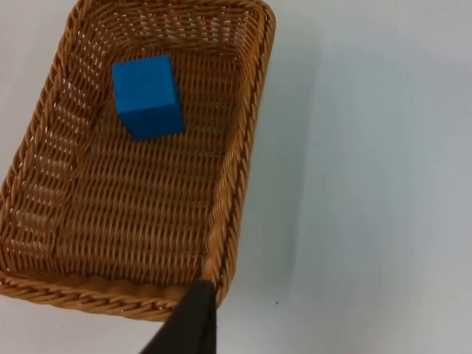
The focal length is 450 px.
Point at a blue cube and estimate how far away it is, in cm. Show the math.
Position in the image: (146, 92)
Opposite edges: (140, 60), (153, 137)
Size in pixels = √((153 - 140)² + (137 - 60)²) = 78 px
Physical size ≈ 6.9 cm
Distance = focal length · physical size / size in pixels = 450 · 6.9 / 78 = 39.8 cm
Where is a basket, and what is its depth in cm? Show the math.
Position in the image: (113, 220)
Opposite edges: (26, 131), (248, 168)
Size in pixels = √((248 - 26)² + (168 - 131)²) = 225 px
Physical size ≈ 18.8 cm
Distance = focal length · physical size / size in pixels = 450 · 18.8 / 225 = 37.6 cm
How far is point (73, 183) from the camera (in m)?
0.406
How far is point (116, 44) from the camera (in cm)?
45.6
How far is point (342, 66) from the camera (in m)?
0.462
